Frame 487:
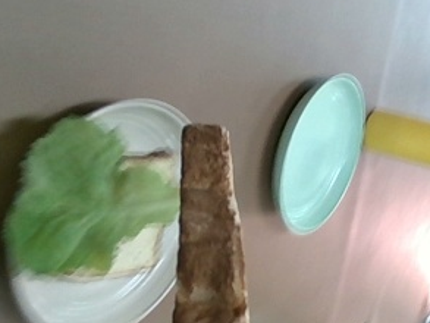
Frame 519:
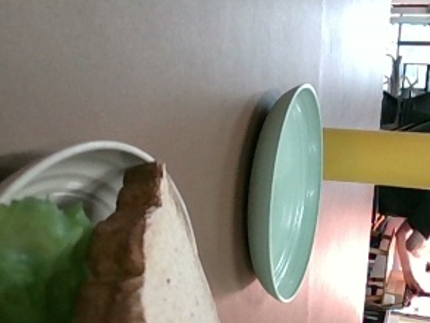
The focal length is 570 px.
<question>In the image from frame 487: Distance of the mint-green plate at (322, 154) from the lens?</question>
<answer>Around 752 mm</answer>
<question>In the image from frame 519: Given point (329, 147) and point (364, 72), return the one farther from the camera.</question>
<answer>Point (364, 72)</answer>
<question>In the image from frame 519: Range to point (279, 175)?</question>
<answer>Around 549 mm</answer>
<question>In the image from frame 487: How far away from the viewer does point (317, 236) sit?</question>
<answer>Around 822 mm</answer>
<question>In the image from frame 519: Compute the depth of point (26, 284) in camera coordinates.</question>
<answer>Around 141 mm</answer>
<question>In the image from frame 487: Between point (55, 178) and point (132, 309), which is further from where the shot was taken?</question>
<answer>Point (132, 309)</answer>
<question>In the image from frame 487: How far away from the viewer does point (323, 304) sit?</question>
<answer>Around 921 mm</answer>
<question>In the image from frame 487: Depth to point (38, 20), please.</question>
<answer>Around 386 mm</answer>
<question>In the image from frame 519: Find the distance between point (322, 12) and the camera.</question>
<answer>Around 691 mm</answer>
